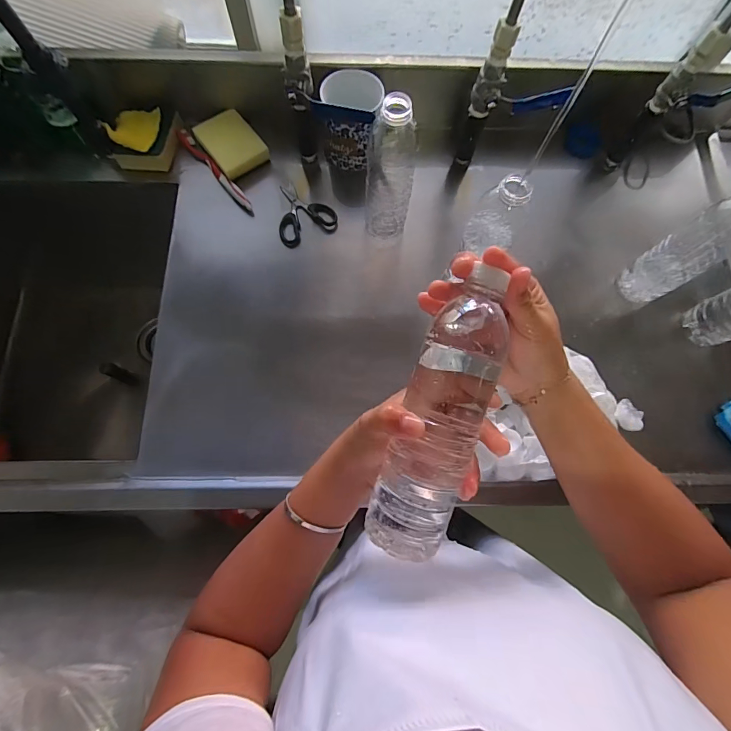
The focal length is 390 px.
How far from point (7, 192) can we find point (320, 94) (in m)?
0.864

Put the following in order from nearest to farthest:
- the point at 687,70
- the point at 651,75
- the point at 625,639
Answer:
the point at 625,639
the point at 687,70
the point at 651,75

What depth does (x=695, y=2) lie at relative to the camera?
0.554 meters

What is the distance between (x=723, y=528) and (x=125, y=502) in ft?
3.783

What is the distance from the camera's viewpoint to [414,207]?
715mm

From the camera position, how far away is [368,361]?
1.707 ft

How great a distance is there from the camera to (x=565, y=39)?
604mm

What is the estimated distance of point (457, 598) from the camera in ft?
0.932

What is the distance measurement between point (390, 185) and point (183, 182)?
0.323 meters

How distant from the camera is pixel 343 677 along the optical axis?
0.216 meters

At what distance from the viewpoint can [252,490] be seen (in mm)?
500

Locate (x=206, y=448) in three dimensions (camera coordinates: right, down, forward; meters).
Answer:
(-0.211, 0.110, 0.513)

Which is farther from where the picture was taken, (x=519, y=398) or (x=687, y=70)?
(x=687, y=70)

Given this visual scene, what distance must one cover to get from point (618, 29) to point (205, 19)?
2.096ft

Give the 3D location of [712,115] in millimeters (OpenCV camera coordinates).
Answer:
(577, -416, 643)

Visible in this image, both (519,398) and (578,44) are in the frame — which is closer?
(519,398)

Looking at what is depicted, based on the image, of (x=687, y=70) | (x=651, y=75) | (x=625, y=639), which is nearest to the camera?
(x=625, y=639)

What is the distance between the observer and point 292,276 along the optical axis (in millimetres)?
582

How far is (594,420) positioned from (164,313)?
1.737 feet

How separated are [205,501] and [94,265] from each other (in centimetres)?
75.1

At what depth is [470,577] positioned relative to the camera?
1.062ft

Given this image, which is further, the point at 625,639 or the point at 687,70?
the point at 687,70

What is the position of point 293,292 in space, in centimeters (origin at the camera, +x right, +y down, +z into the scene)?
(-10.8, -11.0, 57.8)
